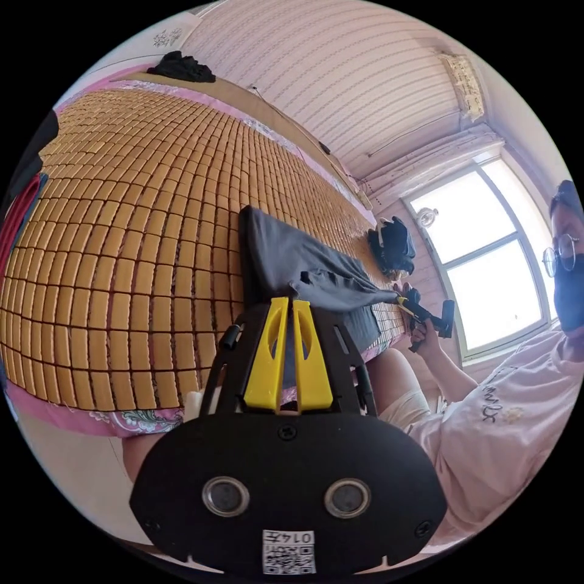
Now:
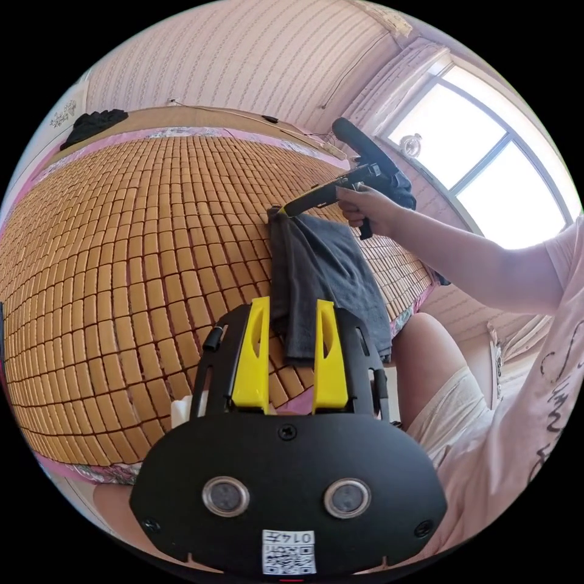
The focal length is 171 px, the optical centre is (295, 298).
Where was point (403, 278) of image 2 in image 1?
[388, 320]
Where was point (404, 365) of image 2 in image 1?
[376, 378]
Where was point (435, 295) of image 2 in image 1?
[404, 344]
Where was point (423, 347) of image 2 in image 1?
[392, 369]
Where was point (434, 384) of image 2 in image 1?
[396, 393]
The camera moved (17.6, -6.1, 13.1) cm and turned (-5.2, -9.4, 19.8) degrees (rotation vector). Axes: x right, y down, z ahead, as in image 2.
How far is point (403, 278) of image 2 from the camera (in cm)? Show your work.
Match in image 1: (388, 320)
Lens distortion: too large to triangulate
Depth by eye ≈ 51.4 cm
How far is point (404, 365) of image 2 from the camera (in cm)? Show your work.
Match in image 1: (376, 378)
Lens distortion: too large to triangulate
Depth by eye ≈ 37.8 cm
